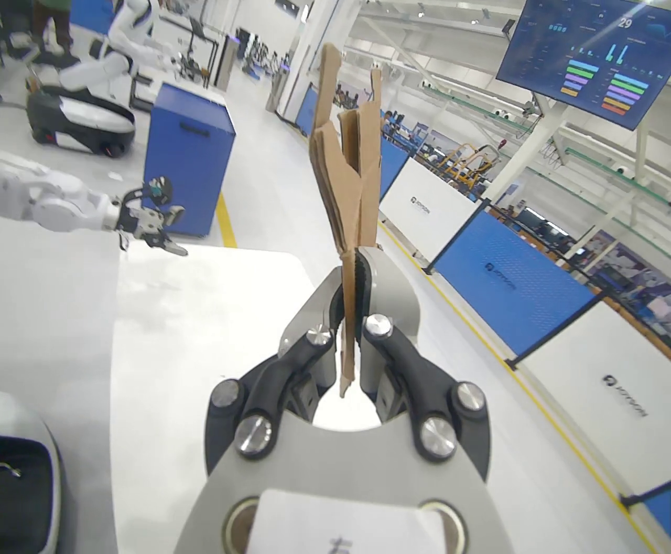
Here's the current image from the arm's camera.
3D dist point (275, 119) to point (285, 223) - 4.53m
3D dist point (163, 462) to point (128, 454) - 0.06m
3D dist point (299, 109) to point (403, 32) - 2.89m
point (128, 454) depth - 0.39m
